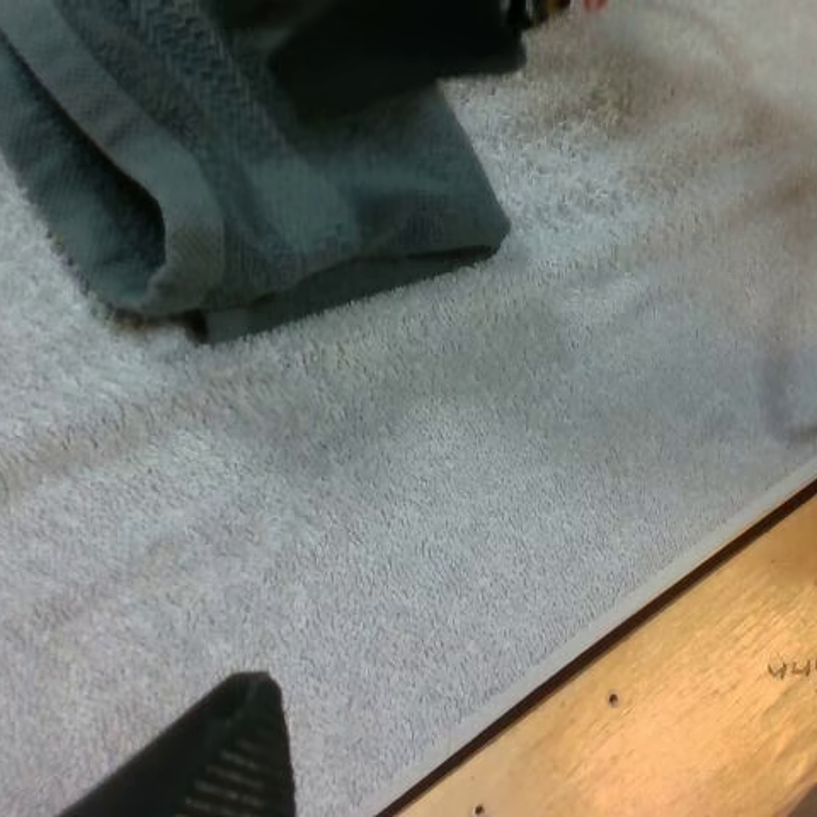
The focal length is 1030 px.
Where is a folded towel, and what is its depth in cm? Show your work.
Position in the image: (239, 171)
Opposite edges: (9, 160), (479, 160)
Span in pixels = 479 - 9 = 470 px
True span ~ 15.9 cm
Depth = focal length * true span / span in pixels = 1030 * 15.9 / 470 = 34.8 cm
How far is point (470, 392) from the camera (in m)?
0.40
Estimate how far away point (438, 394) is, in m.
0.39
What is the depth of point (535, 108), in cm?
45.5
